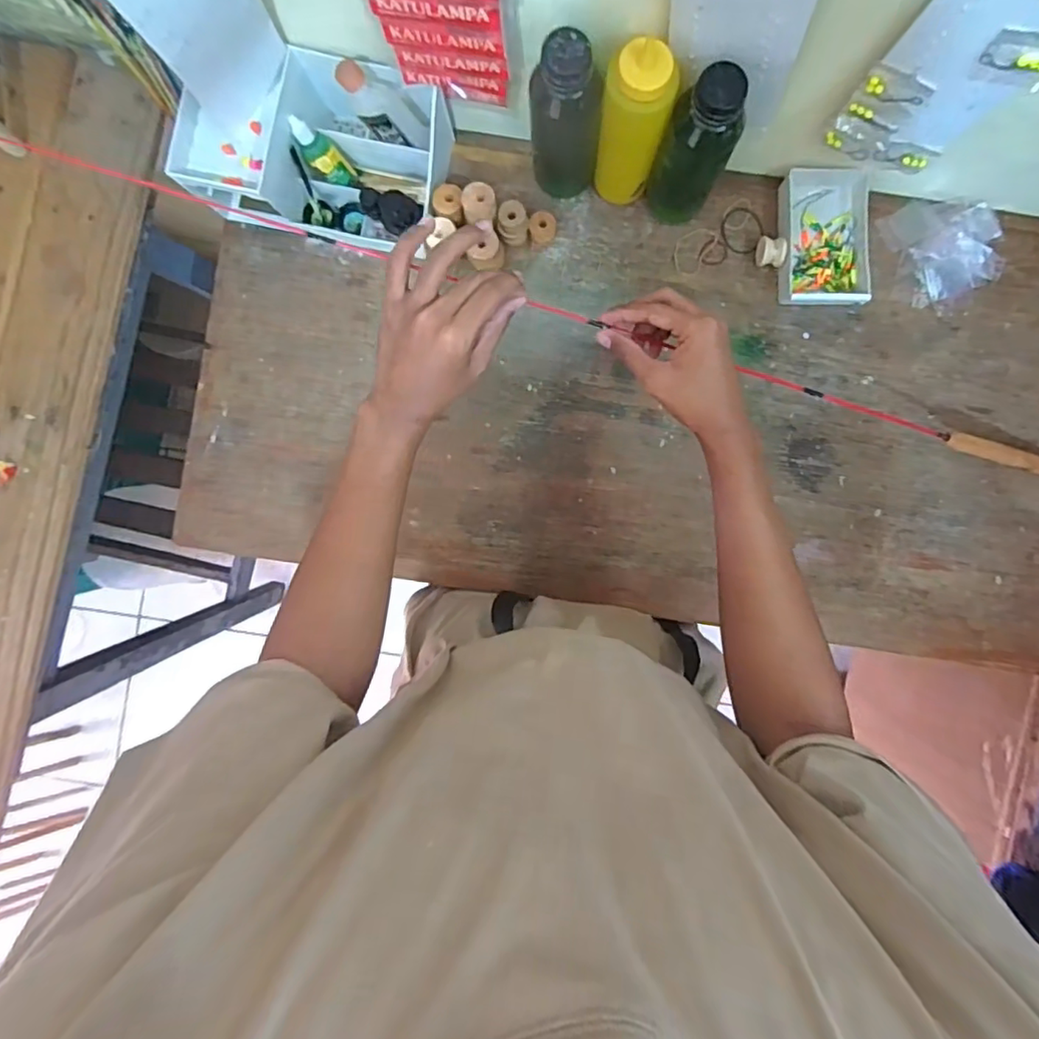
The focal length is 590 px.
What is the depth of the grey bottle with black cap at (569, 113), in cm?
55.5
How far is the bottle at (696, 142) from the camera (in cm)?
55.1
